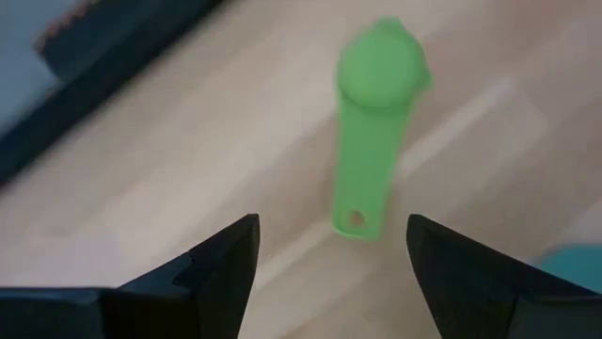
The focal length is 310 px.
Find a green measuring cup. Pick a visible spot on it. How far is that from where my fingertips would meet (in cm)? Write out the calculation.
Where the fingertips would meet: pixel (332, 226), depth ≈ 11.0 cm
Green measuring cup: pixel (383, 74), depth ≈ 18.5 cm
Ahead = object depth − fingertip depth = 18.5 − 11.0 = 7.5 cm
Right of the fingertips ≈ 3.8 cm
Down from the fingertips ≈ -7.9 cm
Distance = √(ahead² + right² + down²) = √(7.5² + 3.8² + (-7.9)²) = 11.5 cm
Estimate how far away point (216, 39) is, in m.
0.205
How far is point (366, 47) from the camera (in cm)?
19.0
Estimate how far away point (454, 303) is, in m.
0.077
